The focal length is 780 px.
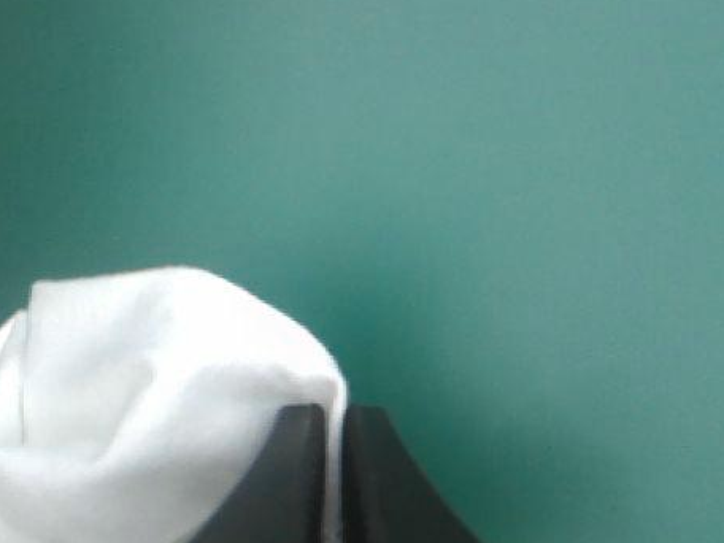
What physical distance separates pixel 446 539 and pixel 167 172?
4.01 inches

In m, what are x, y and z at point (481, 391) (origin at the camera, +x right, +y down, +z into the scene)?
(0.023, 0.024, 0.156)

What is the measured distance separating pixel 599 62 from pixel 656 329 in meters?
0.053

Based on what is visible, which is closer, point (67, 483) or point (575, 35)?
point (67, 483)

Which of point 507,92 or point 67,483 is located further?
point 507,92

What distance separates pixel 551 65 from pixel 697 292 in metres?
0.053

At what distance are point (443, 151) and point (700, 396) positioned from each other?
0.224 ft

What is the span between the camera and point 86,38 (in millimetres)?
160

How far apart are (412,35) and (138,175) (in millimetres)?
62

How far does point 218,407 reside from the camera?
0.124 meters

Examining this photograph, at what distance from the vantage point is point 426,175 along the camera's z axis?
0.516ft

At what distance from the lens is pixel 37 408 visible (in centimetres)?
13.4

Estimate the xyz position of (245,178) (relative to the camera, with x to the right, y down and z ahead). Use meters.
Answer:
(-0.024, -0.019, 0.158)

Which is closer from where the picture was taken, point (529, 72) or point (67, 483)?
point (67, 483)

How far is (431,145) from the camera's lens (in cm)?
15.7

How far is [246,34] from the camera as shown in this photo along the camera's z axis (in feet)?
0.522

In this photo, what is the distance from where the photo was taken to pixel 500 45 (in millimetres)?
158

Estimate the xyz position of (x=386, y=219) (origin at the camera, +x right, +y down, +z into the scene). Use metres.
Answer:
(0.005, -0.010, 0.157)

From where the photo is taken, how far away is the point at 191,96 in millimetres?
159

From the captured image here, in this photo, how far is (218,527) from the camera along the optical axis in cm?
8.3
